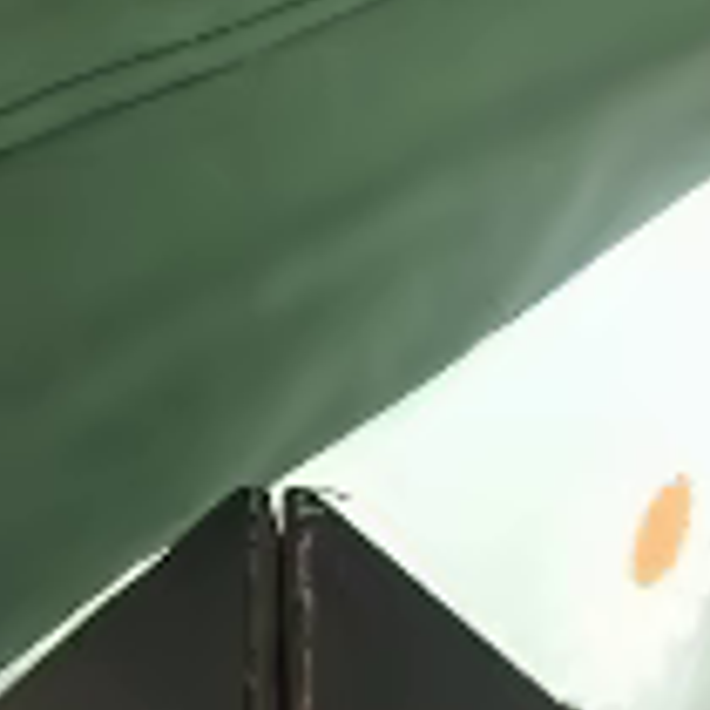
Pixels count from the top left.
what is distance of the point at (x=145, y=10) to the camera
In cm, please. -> 27.5 centimeters
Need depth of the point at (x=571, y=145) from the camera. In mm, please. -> 396 millimeters
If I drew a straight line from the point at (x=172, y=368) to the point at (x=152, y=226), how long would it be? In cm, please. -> 3.1 centimeters
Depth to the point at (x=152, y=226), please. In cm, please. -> 29.5 centimeters
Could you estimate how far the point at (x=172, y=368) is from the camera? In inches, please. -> 12.3 inches
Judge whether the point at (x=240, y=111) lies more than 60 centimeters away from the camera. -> no
